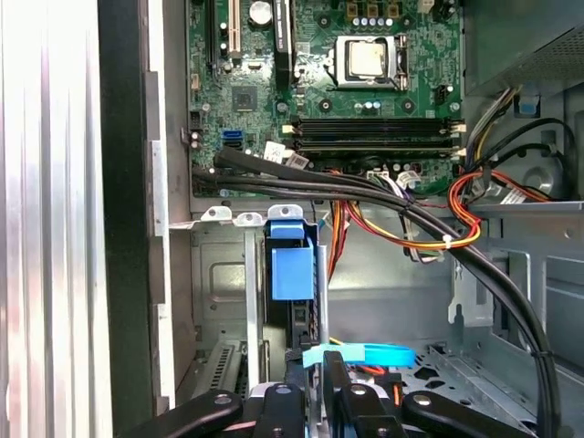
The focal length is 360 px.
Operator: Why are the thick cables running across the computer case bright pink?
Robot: The thick cables running across the case are actually black, not bright pink.
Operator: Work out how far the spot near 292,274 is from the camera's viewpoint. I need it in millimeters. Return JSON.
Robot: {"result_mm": 181}
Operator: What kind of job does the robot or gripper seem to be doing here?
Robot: It seems to be working on the parts inside an open desktop computer, perhaps taking it apart or putting it together.
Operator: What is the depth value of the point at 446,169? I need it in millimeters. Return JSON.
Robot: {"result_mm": 330}
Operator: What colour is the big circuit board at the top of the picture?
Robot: The circuit board is green.
